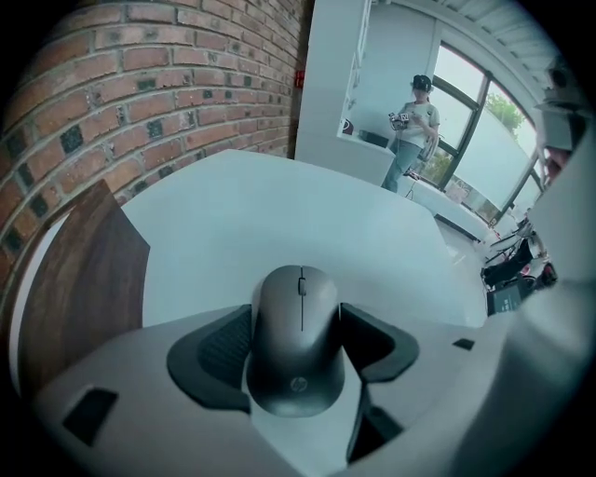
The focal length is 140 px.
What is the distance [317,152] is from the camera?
2.634ft

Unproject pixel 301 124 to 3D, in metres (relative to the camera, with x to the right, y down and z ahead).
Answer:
(0.023, -0.674, 0.707)

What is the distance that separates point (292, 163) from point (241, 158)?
0.443ft

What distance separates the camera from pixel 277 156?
0.791 metres

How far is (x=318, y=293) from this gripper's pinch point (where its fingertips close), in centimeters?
2.1

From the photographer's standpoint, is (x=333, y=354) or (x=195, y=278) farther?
(x=195, y=278)

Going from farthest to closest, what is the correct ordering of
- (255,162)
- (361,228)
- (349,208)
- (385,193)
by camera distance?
(255,162) → (385,193) → (349,208) → (361,228)

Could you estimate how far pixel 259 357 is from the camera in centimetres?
6.9

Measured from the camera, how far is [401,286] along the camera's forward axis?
133mm

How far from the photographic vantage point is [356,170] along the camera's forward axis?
0.802 meters

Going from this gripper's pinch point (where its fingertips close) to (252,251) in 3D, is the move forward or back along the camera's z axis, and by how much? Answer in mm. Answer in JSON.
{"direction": "forward", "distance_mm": 35}

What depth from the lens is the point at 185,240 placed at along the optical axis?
14.1 centimetres

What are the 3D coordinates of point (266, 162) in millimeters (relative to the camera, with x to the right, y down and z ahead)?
(-74, -181, 314)

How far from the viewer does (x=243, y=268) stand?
0.130 m

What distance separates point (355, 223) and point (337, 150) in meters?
0.772

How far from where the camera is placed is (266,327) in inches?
3.11

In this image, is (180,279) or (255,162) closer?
(180,279)

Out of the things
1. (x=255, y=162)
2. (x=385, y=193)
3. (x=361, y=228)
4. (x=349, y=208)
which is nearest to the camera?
(x=361, y=228)

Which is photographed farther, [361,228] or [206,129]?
[206,129]

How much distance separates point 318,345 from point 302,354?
0.036 ft

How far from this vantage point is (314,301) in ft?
0.296

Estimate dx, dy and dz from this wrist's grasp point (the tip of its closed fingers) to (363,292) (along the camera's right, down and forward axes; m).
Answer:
(0.057, 0.001, 0.016)

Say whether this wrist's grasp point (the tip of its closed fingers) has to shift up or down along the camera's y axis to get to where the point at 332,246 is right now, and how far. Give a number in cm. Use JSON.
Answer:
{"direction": "up", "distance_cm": 4.2}

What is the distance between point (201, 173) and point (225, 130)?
0.257m

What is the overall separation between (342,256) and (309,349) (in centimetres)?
10.3

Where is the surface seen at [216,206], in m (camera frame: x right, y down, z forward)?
(-0.119, -0.045, 0.188)

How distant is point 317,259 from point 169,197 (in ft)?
0.890
